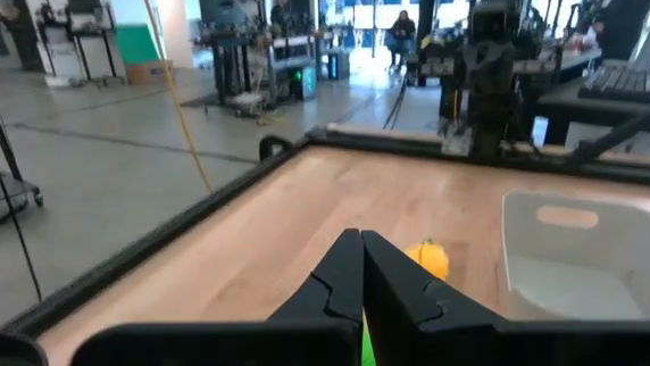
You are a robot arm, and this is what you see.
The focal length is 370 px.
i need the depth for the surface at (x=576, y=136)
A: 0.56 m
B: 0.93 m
B
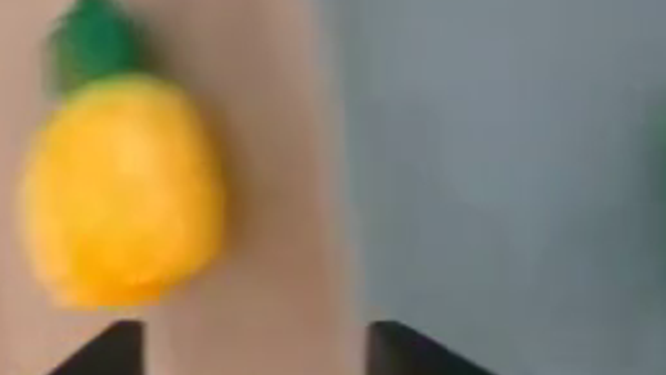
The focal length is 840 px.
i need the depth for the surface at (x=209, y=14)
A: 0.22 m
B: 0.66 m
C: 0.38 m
A
